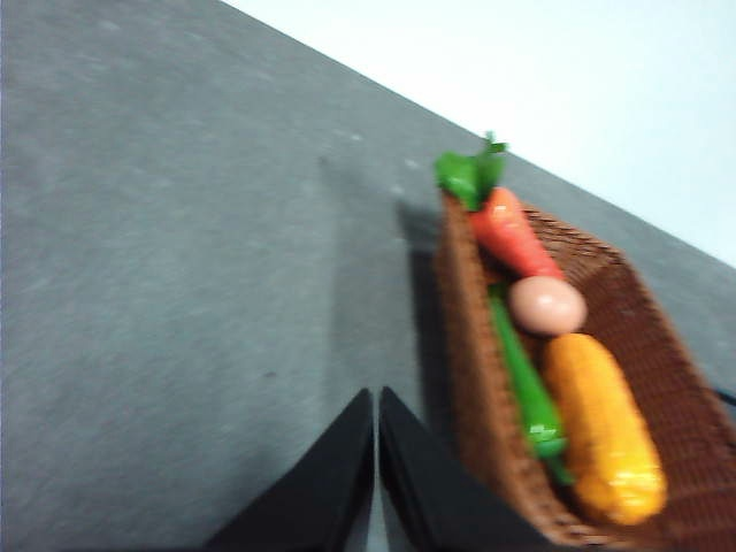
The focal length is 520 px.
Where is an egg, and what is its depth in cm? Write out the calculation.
Pixel: (547, 305)
Opposite edges: (510, 306), (585, 306)
Size in the image = 585 − 510 = 75 px
Real size ≈ 5.6 cm
Distance = focal length × real size / size in the image = 520 × 5.6 / 75 = 38.8 cm
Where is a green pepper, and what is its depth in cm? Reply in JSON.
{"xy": [523, 374], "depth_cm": 30.2}
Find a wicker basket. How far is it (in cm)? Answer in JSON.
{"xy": [673, 344], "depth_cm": 38.3}
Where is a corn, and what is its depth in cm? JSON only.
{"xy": [604, 428], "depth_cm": 28.1}
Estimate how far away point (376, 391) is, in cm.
29.8
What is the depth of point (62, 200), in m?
0.291
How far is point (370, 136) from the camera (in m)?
0.572
